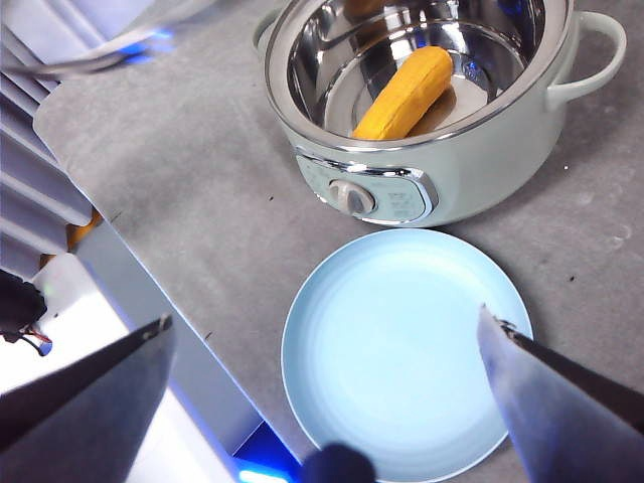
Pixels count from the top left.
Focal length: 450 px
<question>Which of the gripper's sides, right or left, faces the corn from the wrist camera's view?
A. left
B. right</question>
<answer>B</answer>
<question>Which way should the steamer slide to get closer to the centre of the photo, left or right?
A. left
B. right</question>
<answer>A</answer>
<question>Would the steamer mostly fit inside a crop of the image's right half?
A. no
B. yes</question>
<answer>B</answer>
